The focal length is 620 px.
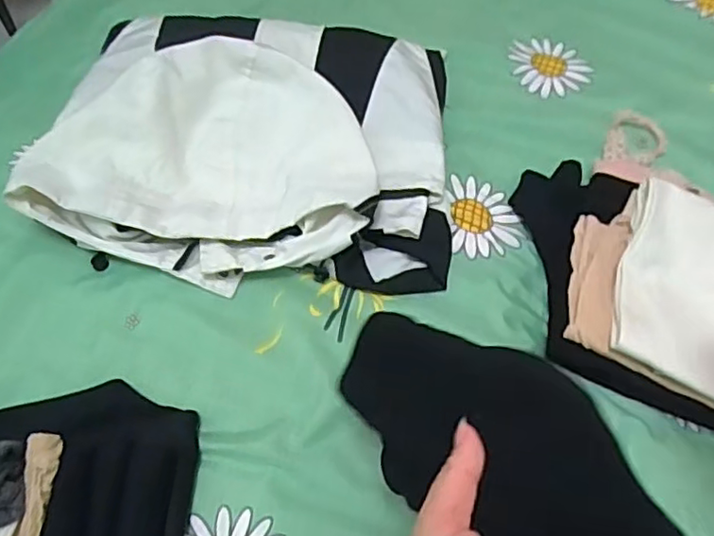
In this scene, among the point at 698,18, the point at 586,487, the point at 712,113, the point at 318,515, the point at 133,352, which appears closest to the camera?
the point at 586,487

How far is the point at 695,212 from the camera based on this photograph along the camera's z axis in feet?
1.809

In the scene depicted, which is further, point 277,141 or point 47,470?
point 277,141

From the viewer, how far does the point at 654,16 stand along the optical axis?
2.541 feet

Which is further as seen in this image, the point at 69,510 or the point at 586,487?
the point at 69,510

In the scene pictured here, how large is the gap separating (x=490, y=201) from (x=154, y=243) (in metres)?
0.322

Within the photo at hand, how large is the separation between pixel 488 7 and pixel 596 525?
631 mm

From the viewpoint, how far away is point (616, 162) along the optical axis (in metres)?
0.619

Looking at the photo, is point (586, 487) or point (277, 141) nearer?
point (586, 487)

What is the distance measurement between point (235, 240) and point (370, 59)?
249 mm

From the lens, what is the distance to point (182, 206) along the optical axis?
0.543m

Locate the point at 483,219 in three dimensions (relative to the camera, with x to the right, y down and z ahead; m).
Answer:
(0.115, -0.044, 0.600)

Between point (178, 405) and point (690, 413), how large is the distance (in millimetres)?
395

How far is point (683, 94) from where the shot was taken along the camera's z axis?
2.307ft

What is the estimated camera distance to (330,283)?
549 mm

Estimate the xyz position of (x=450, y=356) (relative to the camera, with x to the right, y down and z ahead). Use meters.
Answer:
(0.054, 0.054, 0.382)

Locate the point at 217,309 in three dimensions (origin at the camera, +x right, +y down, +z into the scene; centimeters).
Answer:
(-12.0, 3.6, 51.4)

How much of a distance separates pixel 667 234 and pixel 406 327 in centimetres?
28.0

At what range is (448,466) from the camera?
31.2cm

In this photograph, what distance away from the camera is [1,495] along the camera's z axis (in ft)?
1.215

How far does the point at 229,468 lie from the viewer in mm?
447

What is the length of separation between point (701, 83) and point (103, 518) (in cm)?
72.1

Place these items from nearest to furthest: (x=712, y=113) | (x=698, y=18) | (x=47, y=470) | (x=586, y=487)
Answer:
(x=586, y=487) < (x=47, y=470) < (x=712, y=113) < (x=698, y=18)
